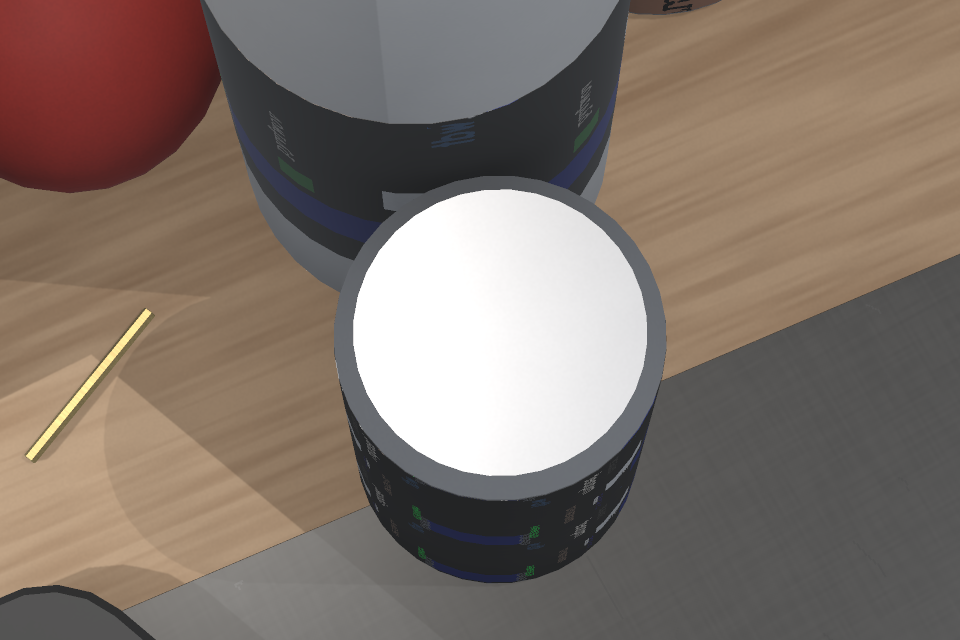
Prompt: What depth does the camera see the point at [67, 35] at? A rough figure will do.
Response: 67 centimetres

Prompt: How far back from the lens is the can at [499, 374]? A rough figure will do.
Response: 59 centimetres

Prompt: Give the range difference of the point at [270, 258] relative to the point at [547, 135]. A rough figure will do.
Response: 12 centimetres

